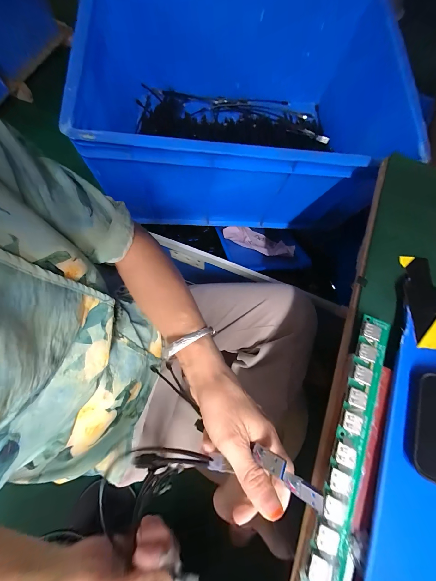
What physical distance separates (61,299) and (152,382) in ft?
0.808

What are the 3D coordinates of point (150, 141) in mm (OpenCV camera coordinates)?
(-87, -197, 295)

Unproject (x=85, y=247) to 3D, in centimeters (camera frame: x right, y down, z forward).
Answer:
(-13.2, -4.4, 22.9)

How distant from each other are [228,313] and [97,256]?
0.215 meters

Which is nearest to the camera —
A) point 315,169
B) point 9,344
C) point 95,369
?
point 9,344

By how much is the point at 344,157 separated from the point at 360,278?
19.7cm

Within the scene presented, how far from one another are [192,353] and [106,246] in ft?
0.459

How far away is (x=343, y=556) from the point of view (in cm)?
16.9

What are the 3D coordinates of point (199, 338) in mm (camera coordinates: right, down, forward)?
(-17, 45, 222)

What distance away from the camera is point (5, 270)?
155mm

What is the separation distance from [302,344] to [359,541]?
0.681 ft

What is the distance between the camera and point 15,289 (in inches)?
6.37

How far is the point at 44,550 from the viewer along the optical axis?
227 mm

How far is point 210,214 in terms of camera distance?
506 mm

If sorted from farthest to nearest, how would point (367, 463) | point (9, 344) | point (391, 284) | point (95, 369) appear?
point (95, 369) > point (391, 284) > point (367, 463) > point (9, 344)

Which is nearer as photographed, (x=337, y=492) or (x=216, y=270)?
(x=337, y=492)

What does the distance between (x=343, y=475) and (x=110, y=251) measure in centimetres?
28.4

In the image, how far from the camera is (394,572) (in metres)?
0.164

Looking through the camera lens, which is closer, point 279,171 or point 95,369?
point 95,369

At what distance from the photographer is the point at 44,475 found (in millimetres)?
329

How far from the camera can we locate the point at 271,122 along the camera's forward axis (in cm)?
55.0

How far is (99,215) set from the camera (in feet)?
0.753

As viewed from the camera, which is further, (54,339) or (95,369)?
(95,369)
